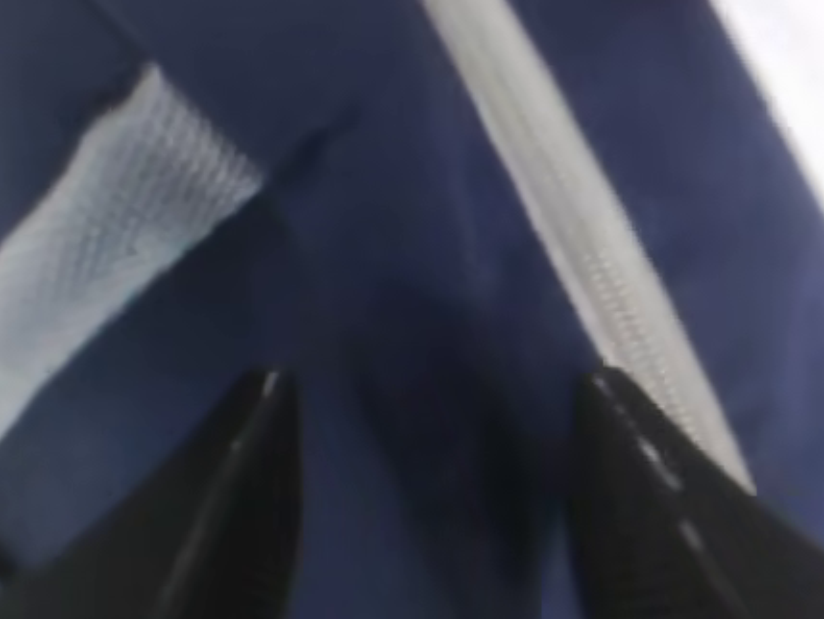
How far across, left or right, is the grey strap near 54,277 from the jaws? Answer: 4.7 cm left, roughly.
